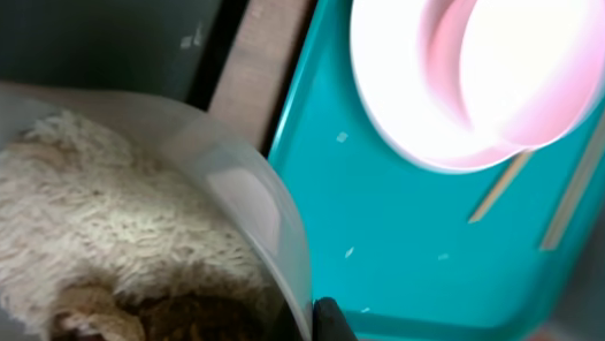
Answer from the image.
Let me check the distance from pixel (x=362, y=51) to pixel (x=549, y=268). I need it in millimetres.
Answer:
279 mm.
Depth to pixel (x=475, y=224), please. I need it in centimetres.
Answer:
31 cm.
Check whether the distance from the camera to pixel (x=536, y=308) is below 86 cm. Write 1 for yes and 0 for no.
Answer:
1
